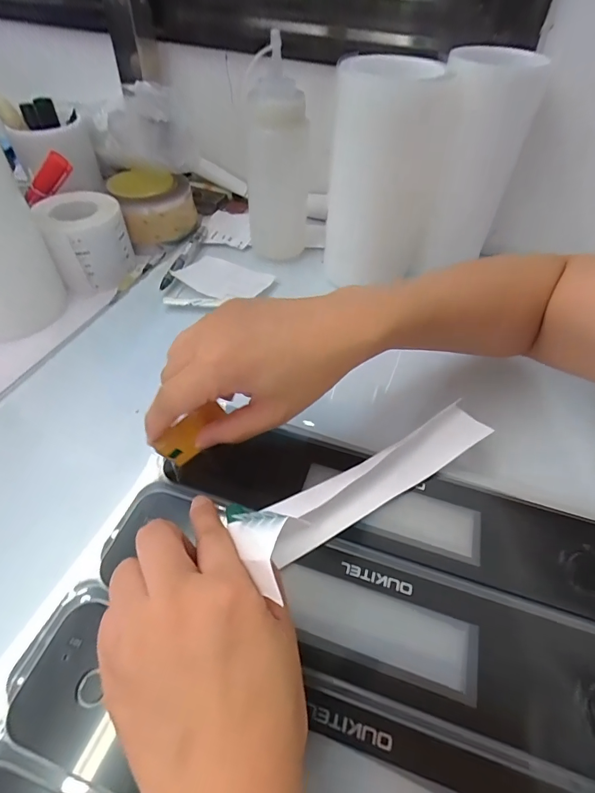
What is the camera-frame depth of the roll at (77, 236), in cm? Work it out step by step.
Edges: (67, 192), (111, 289)
Actual size parallel to the image plane ≈ 12.1 cm
Size in pixels = √((111 - 67)² + (289 - 192)²) = 107 px
Focal length ≈ 400 px
Distance = focal length × actual size / size in pixels = 400 × 12.1 / 107 = 45.2 cm
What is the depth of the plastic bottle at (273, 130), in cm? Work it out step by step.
Edges: (277, 28), (277, 260)
Actual size parallel to the image plane ≈ 26.9 cm
Size in pixels = 260 - 28 = 232 px
Distance = focal length × actual size / size in pixels = 400 × 26.9 / 232 = 46.4 cm
